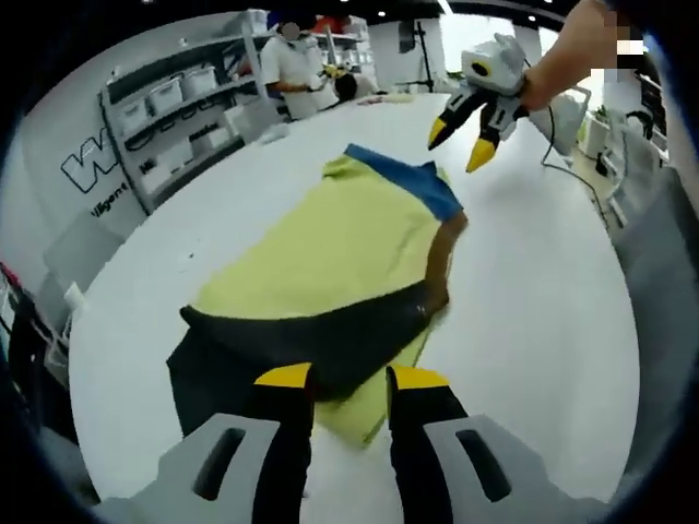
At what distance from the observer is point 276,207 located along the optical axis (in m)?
0.34

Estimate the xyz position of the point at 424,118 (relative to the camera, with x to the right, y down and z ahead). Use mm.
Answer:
(237, -484, 652)

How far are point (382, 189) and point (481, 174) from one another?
17.2 cm

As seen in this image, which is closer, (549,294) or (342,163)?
(549,294)

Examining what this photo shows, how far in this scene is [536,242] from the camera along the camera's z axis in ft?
0.64

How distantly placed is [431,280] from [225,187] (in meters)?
0.54

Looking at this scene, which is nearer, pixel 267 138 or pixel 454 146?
pixel 454 146

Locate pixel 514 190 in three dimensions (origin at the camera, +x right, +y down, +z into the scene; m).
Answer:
(0.238, -0.106, 0.272)

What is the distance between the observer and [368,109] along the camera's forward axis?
0.93 metres

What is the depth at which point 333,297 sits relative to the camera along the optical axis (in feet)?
0.65

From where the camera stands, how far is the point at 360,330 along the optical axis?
0.17m

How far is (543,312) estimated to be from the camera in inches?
5.65

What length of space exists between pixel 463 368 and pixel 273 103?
2552 millimetres

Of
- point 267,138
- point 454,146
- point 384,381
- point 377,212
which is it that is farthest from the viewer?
point 267,138

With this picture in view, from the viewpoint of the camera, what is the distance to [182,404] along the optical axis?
13.9cm

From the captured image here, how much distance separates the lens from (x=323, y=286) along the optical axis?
20.9cm

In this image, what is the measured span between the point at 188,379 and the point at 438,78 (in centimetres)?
376.8
